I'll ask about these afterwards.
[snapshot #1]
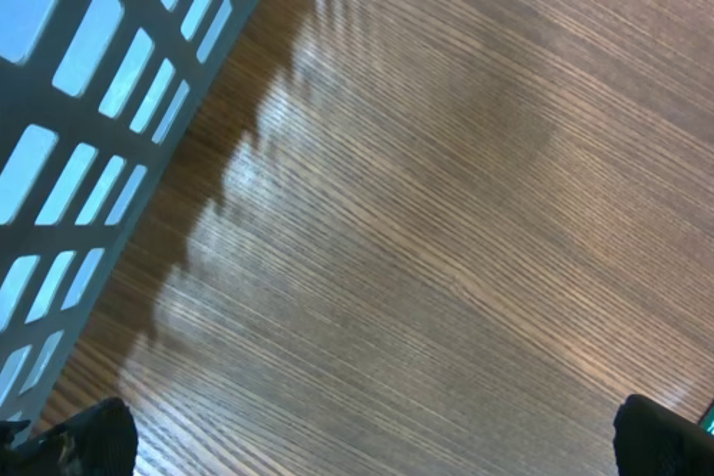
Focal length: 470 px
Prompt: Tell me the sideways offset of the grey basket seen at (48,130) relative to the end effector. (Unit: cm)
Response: 9.6 centimetres to the left

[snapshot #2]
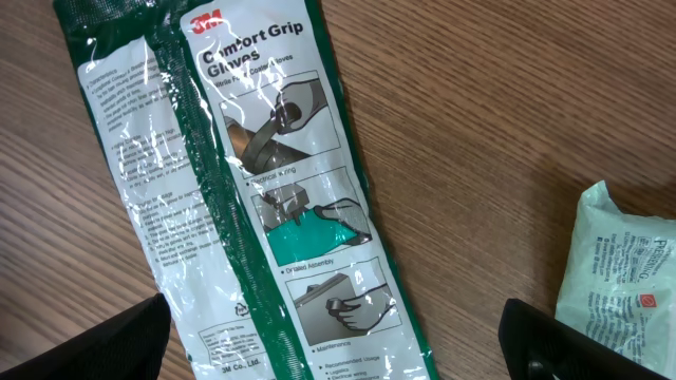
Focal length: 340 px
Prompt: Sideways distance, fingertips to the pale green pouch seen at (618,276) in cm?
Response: 12.0 centimetres to the right

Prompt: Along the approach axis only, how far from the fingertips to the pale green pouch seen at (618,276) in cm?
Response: 4.4 centimetres

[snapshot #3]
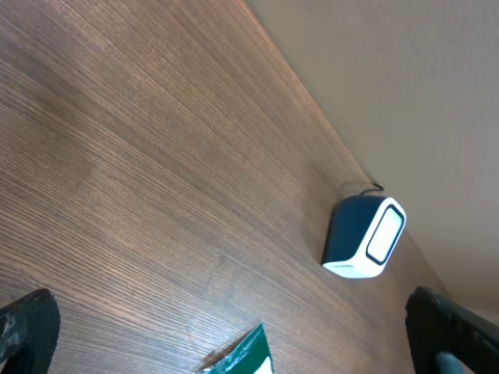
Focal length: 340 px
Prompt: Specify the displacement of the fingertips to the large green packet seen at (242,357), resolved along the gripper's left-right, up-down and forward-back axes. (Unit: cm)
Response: 1.0 centimetres to the right / 26.2 centimetres down / 18.1 centimetres forward

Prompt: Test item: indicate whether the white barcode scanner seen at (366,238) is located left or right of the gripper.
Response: right

